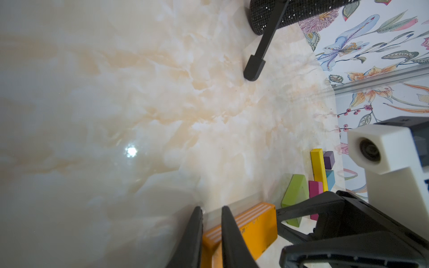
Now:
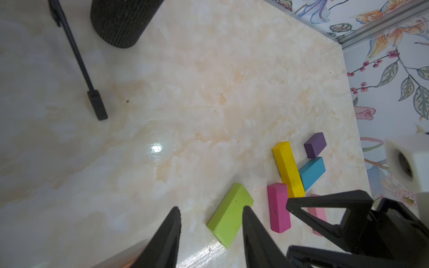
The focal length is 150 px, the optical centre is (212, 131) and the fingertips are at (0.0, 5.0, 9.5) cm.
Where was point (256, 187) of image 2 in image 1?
[304, 179]
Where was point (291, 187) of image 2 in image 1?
[323, 185]
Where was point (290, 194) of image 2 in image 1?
[323, 190]
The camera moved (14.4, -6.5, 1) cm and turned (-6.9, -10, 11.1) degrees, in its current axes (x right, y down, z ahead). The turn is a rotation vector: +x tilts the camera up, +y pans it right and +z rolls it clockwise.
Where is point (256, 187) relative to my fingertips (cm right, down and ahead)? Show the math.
Match in image 1: (304, 179)
Lens distortion: small
Corrected for the turn = (304, 179) rotated by (6.9, 10, -11.1) degrees = (349, 142)
Shift in x = 349 - 256 = 93 px
Pixels from centre = 349 - 212 = 137 px
Depth = (focal length * move right - pixels from centre * move ahead) / shift = (150 * 14.4 - 137 * 1) / 93 = (2160 - 137) / 93 = 2023 / 93 = 21.8 cm
Right of the camera ~ 6.3 cm
Down from the camera ~ 7.6 cm
From the fingertips = (right, down, depth) - fingertips = (6.3, 7.6, 21.8) - (0.0, 5.0, 9.5) = (6.3, 2.6, 12.3) cm
Would closing now pinch that exact spot? no
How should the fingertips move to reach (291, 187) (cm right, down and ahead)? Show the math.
Match in image 1: (323, 185)
Lens distortion: small
Corrected for the turn = (323, 185) rotated by (6.9, 10, -11.1) degrees = (374, 145)
Shift in x = 374 - 291 = 83 px
Pixels from centre = 374 - 212 = 162 px
Depth = (focal length * move right - pixels from centre * move ahead) / shift = (150 * 14.4 - 162 * 1) / 83 = (2160 - 162) / 83 = 1998 / 83 = 24.1 cm
Right of the camera ~ 12.7 cm
Down from the camera ~ 8.5 cm
From the fingertips = (right, down, depth) - fingertips = (12.7, 8.5, 24.1) - (0.0, 5.0, 9.5) = (12.7, 3.5, 14.6) cm
Would closing now pinch that exact spot? no
